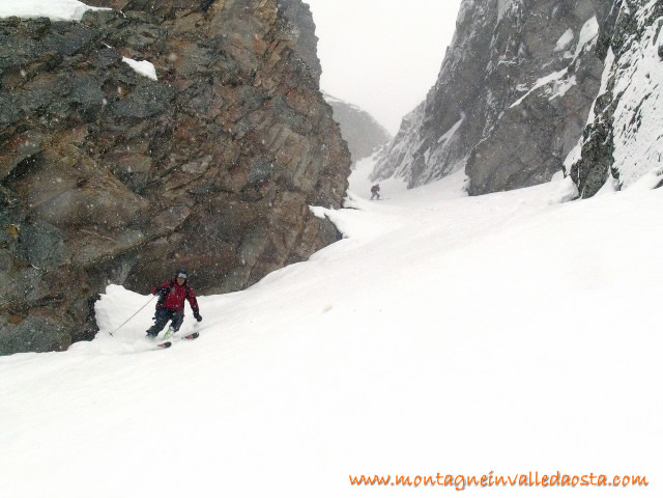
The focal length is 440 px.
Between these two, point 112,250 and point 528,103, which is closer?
point 112,250

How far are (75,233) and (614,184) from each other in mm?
13892

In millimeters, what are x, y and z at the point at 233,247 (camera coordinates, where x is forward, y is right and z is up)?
(16891, -3800, 60)

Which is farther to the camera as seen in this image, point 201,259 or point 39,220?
point 201,259

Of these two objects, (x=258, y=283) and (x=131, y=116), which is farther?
(x=258, y=283)

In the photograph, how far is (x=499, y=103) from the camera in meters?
37.9

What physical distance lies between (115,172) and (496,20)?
40470 millimetres

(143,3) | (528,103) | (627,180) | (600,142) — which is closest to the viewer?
(627,180)

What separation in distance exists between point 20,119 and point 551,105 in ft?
107

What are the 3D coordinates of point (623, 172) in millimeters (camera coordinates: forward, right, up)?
(10125, 6785, 1771)

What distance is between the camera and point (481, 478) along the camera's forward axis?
316 cm

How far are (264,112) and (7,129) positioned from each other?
973 cm

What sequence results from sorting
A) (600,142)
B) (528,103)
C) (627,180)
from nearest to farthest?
(627,180) → (600,142) → (528,103)

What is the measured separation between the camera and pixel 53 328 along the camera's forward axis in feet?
34.7

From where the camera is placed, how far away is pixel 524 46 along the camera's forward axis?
3491 cm

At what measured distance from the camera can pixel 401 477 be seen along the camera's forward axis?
333cm

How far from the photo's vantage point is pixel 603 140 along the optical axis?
39.5 ft

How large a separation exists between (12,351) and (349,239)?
43.6ft

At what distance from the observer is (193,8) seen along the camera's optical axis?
1616 centimetres

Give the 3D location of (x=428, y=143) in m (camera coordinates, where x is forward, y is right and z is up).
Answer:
(47.66, 10.61, 11.51)

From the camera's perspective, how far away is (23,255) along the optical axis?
10.7 m

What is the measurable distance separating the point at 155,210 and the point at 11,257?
482 cm

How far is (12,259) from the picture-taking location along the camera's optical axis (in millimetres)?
10414
